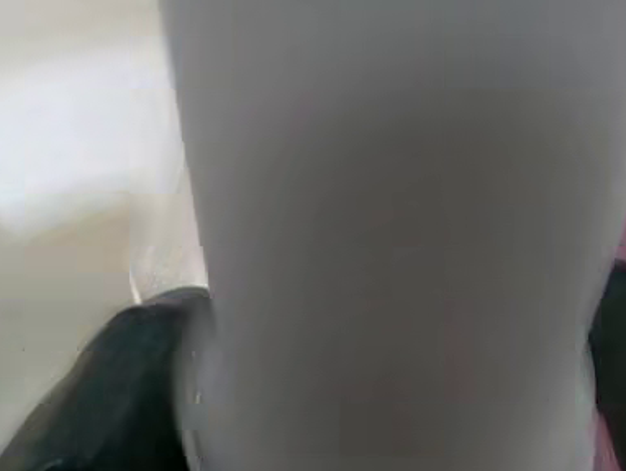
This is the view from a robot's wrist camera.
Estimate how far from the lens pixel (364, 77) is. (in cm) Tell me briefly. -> Around 5.4 cm.
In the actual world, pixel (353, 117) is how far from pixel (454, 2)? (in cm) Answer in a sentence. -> They're about 1.2 cm apart.
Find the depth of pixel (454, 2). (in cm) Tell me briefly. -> Around 5.0 cm.
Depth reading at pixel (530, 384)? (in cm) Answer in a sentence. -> The depth is 6.3 cm.
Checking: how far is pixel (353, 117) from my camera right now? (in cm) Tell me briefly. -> 5.5 cm or so.
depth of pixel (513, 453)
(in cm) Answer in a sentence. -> It's roughly 6.6 cm from the lens.
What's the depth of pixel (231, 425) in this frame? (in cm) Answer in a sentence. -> The camera is 6.7 cm from pixel (231, 425).
